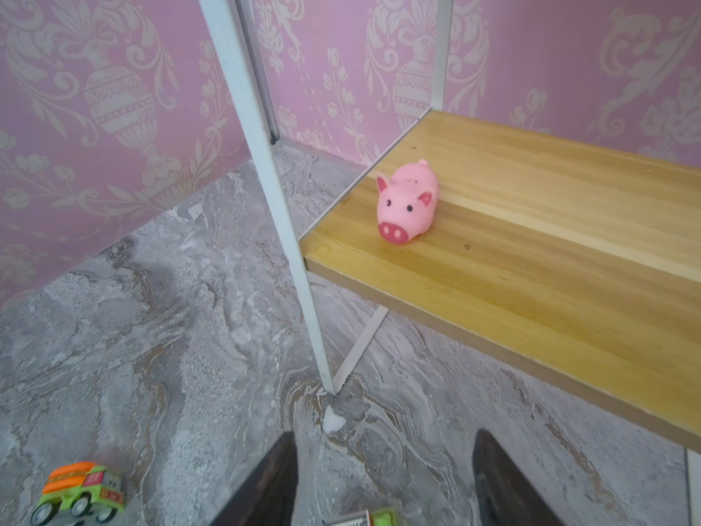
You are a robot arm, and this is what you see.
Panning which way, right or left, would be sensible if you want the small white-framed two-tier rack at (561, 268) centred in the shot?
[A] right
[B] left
A
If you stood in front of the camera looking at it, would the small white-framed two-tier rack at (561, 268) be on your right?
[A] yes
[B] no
B
